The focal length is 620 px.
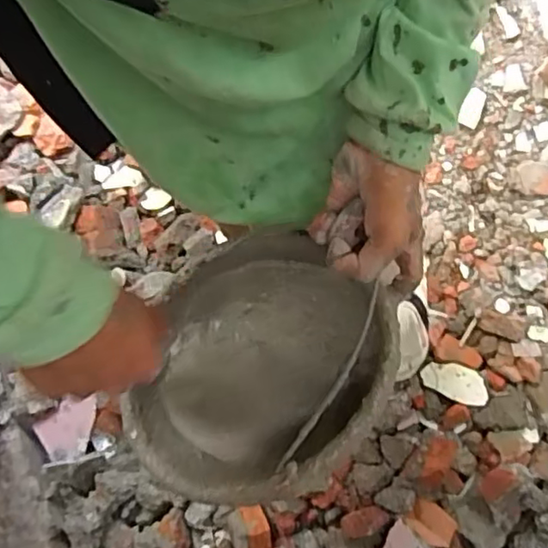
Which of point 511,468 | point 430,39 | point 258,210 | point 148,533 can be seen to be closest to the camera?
point 430,39

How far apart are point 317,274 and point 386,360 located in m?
0.118

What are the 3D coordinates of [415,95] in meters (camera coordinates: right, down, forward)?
(0.095, -0.120, 0.401)

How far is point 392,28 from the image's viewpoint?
39.2cm

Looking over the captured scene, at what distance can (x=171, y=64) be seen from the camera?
1.178 feet

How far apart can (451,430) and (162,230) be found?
0.758 m

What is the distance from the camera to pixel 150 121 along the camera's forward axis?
472 mm

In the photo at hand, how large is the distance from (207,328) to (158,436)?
0.106m

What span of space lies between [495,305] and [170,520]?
79.3cm

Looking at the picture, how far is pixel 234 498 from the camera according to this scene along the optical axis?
527 millimetres

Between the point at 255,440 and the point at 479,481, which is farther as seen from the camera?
the point at 479,481

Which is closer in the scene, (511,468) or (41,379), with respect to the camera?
(41,379)

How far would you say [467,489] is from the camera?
1.258m

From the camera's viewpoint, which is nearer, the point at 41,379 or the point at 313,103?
the point at 41,379

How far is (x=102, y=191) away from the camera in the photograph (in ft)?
4.821

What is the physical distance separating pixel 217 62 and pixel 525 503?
45.12 inches

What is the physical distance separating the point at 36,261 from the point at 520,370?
1.121m

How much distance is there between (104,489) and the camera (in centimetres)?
136.2

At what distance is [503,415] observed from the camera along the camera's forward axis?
4.094ft

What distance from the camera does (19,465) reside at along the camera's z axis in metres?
1.371

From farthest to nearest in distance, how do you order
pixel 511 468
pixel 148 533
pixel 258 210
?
pixel 148 533, pixel 511 468, pixel 258 210

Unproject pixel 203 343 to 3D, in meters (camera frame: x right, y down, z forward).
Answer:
(-0.065, 0.065, 0.625)

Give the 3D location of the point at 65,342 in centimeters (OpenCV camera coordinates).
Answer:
(-11.7, 3.8, 38.2)
